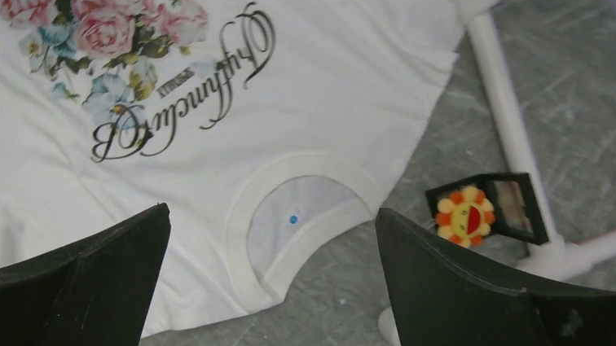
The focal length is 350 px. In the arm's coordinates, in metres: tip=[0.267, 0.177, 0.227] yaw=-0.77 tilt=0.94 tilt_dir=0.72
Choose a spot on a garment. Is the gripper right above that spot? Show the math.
Garment: at (226, 95)
Spot straight below the gripper: (258, 202)
Gap right in the image ~ -0.033 m
Gap up in the image ~ 0.112 m
Image right, in the arm's axes = (cos(yaw), sin(yaw)) = (cos(-0.77), sin(-0.77)) = (0.718, -0.696)
Image up, in the arm's axes = (-sin(yaw), cos(yaw)) = (0.696, 0.718)
Move = gap right * image right + gap up * image up = -0.033 * (0.718, -0.696) + 0.112 * (0.696, 0.718) = (0.054, 0.103) m
Goal = tip + move = (0.267, 0.177) + (0.054, 0.103) = (0.321, 0.280) m
Length of the move = sqrt(0.054**2 + 0.103**2) = 0.116 m
Lined up (within 0.02 m)? 0.116 >= 0.02, so no
